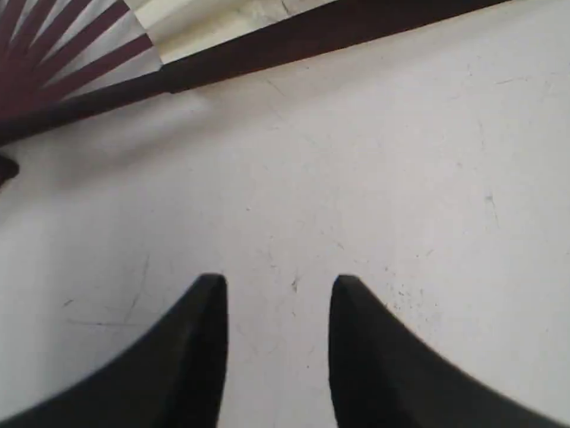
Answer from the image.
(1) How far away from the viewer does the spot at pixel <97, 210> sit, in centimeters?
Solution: approximately 27.1 cm
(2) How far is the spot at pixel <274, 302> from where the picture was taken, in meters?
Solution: approximately 0.262 m
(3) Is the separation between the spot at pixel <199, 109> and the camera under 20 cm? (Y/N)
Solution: N
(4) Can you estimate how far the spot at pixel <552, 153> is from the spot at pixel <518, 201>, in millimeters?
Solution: approximately 28 mm
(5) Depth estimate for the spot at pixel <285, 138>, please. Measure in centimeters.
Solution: approximately 26.5 cm
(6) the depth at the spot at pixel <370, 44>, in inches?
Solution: approximately 10.3 in
